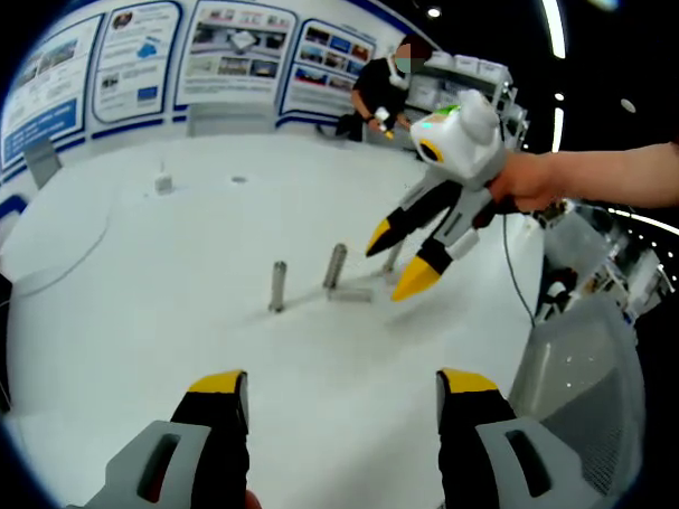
Question: Please tell me the depth of the spot at [515, 222] as seen from the camera. Give it in cm. Leave out the unit.
Answer: 92.6

Question: distance camera the spot at [336, 450]
Give it in cm. Leave out the unit.
Answer: 13.1

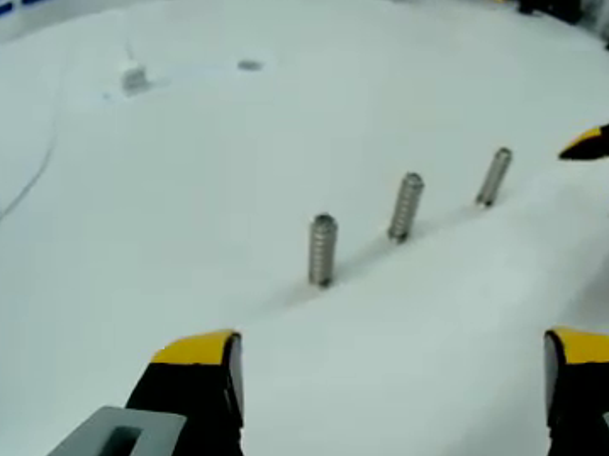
Question: Please tell me the depth of the spot at [151, 205] as seen from the camera. Give it in cm. Leave out the unit.
Answer: 28.1

Question: distance camera the spot at [426, 360]
Give it in cm. Leave out the unit.
Answer: 19.9

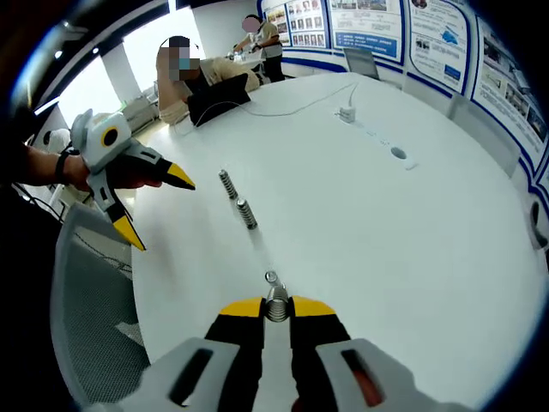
Question: Please tell me the depth of the spot at [396, 295] as seen from the camera. Give it in cm. Leave out the unit.
Answer: 17.5

Question: distance camera the spot at [401, 117]
Give it in cm. Leave out the unit.
Answer: 41.9

